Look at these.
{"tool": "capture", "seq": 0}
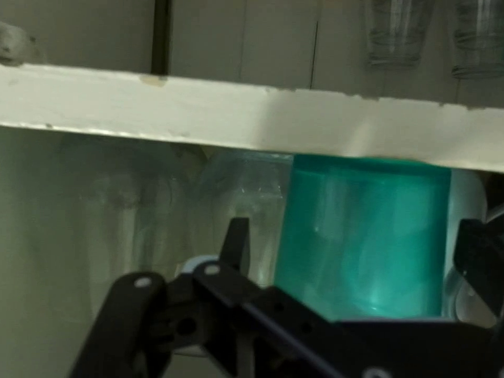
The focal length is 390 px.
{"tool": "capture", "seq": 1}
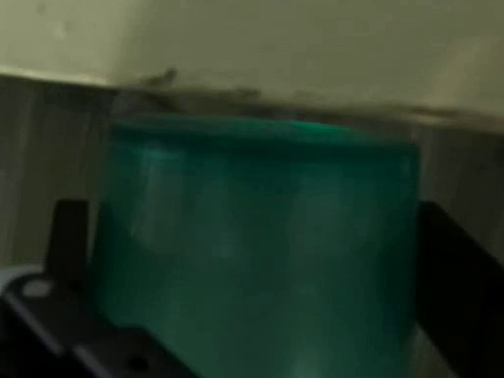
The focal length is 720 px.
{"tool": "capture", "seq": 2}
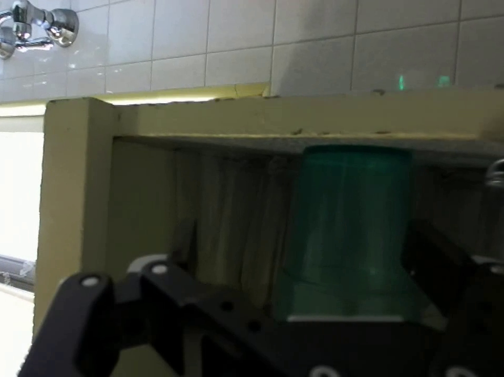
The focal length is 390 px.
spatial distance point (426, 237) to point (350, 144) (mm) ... 86
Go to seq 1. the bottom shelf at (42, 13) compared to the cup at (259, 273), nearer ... bottom shelf
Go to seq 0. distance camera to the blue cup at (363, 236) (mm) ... 142
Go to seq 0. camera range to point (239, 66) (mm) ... 432
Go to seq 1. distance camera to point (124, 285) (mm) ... 154
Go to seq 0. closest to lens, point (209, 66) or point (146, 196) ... point (146, 196)
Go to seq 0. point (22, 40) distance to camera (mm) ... 144
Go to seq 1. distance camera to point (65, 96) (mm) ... 271
